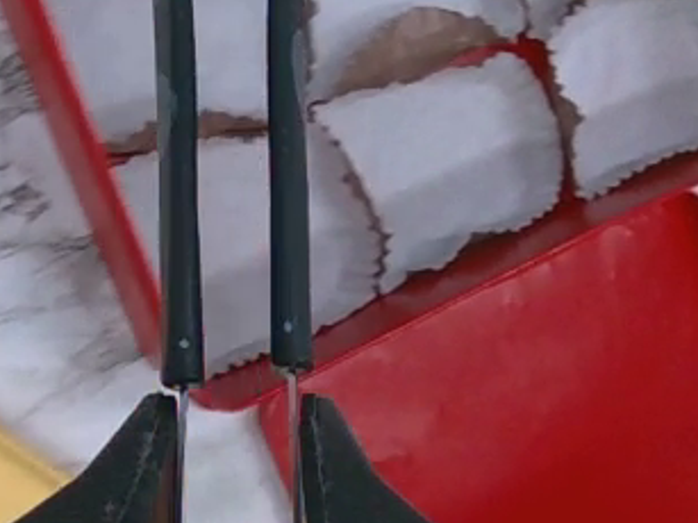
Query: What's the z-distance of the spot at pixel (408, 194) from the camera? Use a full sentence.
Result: The estimated depth of the spot at pixel (408, 194) from the camera is 35.4 cm.
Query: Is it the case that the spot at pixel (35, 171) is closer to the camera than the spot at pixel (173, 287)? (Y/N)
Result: N.
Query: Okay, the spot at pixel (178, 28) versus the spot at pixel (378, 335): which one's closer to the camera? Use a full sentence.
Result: Comparing how far the spot at pixel (178, 28) and the spot at pixel (378, 335) are from the camera, the nearer is the spot at pixel (178, 28).
